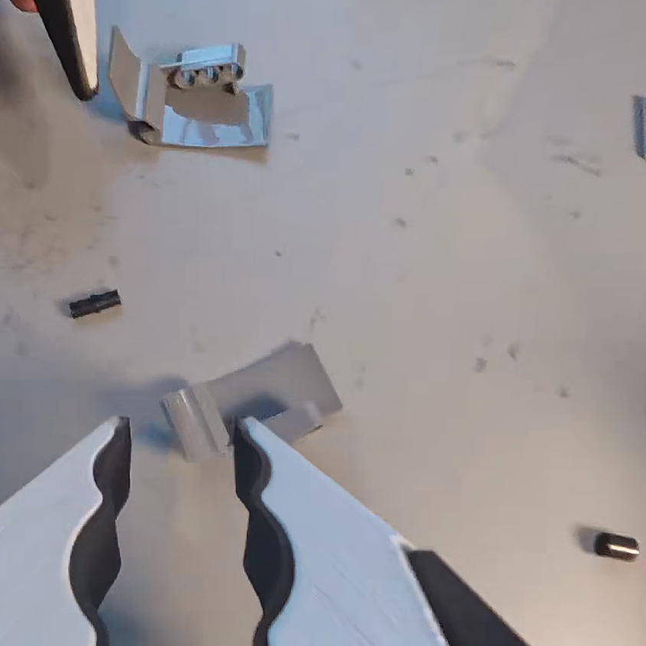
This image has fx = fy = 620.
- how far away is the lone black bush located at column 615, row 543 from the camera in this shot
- The camera is 18.9 centimetres from the lone black bush located at column 615, row 543.
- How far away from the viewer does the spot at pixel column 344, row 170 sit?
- The depth is 23.5 centimetres.
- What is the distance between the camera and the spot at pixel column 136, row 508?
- I'd estimate 16.7 centimetres.
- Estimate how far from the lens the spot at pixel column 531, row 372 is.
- Maybe 21.6 centimetres.
